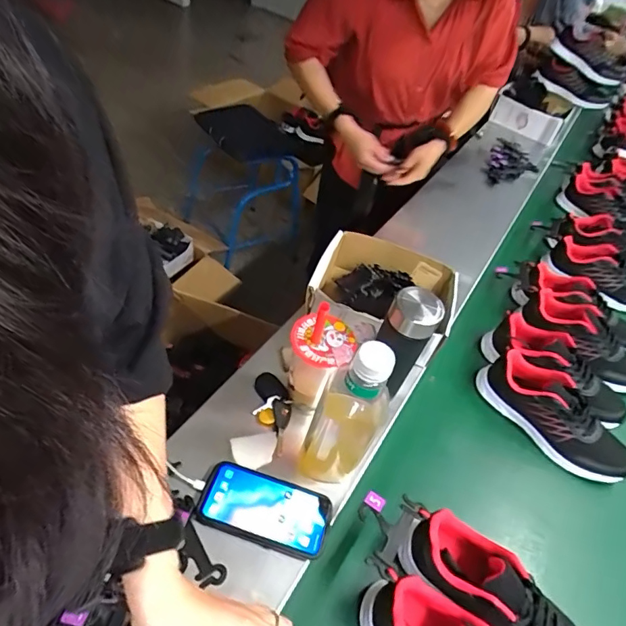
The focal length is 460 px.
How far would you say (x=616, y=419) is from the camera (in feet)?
2.504

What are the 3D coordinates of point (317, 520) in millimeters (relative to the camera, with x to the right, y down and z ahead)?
(6, 260, 577)

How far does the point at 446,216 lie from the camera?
135.5 centimetres

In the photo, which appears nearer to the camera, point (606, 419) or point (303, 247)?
point (606, 419)

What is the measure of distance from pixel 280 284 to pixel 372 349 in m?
1.390

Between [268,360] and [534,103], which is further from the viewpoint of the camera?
[534,103]

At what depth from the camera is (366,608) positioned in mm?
536

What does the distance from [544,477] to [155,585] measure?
2.014 ft

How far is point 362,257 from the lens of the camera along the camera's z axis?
2.882 feet

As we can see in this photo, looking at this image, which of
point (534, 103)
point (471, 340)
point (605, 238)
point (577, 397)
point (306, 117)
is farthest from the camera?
point (306, 117)

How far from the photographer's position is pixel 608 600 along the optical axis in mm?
602

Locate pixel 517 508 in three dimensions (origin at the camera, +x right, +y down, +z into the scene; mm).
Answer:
(306, 292, 689)

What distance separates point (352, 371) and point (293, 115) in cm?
178.6

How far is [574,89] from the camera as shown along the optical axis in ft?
4.703

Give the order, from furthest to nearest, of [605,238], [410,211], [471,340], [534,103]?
[534,103] > [410,211] > [605,238] > [471,340]

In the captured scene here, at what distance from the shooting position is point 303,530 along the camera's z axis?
0.567 m

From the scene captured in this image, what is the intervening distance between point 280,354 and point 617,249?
2.637 ft

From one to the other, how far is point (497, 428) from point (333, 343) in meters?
0.353

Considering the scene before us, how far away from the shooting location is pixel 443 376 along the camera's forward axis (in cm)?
82.4

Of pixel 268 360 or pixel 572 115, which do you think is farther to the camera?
pixel 572 115

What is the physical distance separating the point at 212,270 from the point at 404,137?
755 millimetres

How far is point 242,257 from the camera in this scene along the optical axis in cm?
191.1

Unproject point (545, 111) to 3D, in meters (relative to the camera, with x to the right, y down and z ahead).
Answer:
(0.710, -0.615, 1.408)
